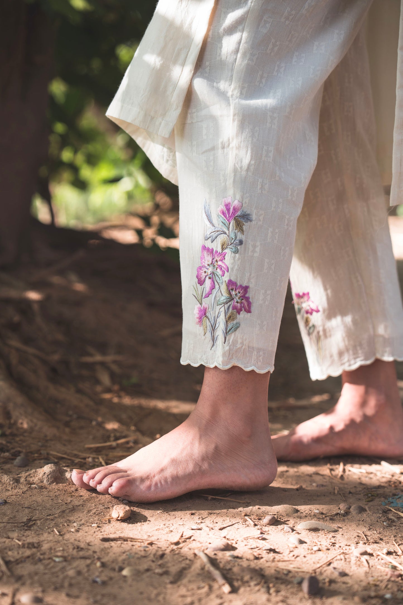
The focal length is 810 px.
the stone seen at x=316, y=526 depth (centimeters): 95.3
